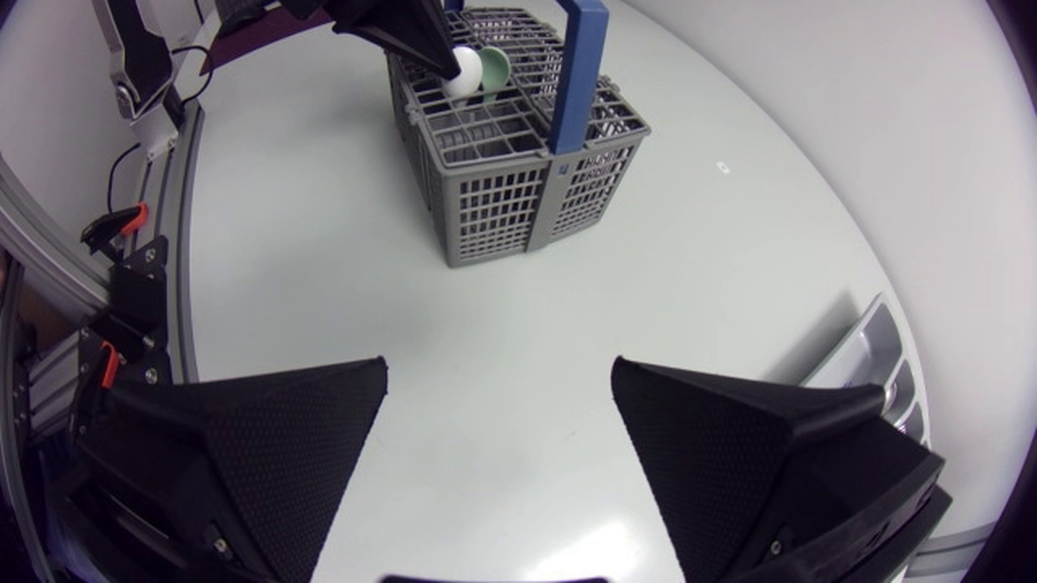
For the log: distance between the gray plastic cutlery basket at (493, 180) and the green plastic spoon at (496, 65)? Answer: The straight-line distance between the gray plastic cutlery basket at (493, 180) and the green plastic spoon at (496, 65) is 8.1 cm.
